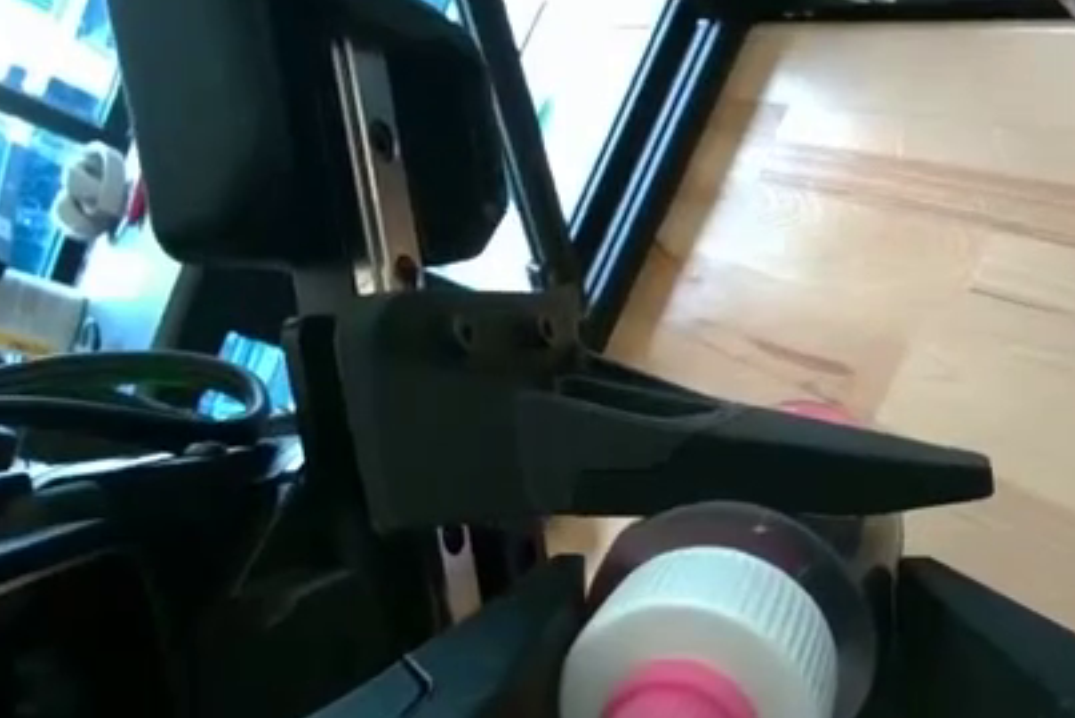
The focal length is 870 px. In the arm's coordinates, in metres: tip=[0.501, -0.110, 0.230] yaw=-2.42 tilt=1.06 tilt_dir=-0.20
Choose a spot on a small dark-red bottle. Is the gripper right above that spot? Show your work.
Small dark-red bottle: pixel (702, 655)
Where the gripper would land: (738, 594)
Error right in the image ≈ 0.017 m, ignoring height (the point only appears left of the landing spot because of the viewpoint)
Error up in the image ≈ -0.012 m
Image right, in the arm's axes = (cos(yaw), sin(yaw)) = (cos(-2.42), sin(-2.42)) = (-0.751, -0.661)
Image up, in the arm's axes = (-sin(yaw), cos(yaw)) = (0.661, -0.751)
Move = error right * image right + error up * image up = 0.017 * (-0.751, -0.661) + (-0.012) * (0.661, -0.751) = (-0.021, -0.002) m
New position = tip + move = (0.501, -0.110) + (-0.021, -0.002) = (0.480, -0.112) m
Length of the move = sqrt((-0.021)^2 + (-0.002)^2) = 0.021 m
Lined up (within 0.02 m)? 0.021 >= 0.02, so no
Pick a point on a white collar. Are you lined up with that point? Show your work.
White collar: pixel (764, 639)
Where the gripper would land: (738, 594)
Error right in the image ≈ 0.022 m
Error up in the image ≈ -0.011 m
Image right, in the arm's axes = (cos(yaw), sin(yaw)) = (cos(-2.42), sin(-2.42)) = (-0.751, -0.661)
Image up, in the arm's axes = (-sin(yaw), cos(yaw)) = (0.661, -0.751)
Move = error right * image right + error up * image up = 0.022 * (-0.751, -0.661) + (-0.011) * (0.661, -0.751) = (-0.024, -0.006) m
New position = tip + move = (0.501, -0.110) + (-0.024, -0.006) = (0.477, -0.116) m
Length of the move = sqrt((-0.024)^2 + (-0.006)^2) = 0.025 m
Lined up (within 0.02 m)? 0.025 >= 0.02, so no
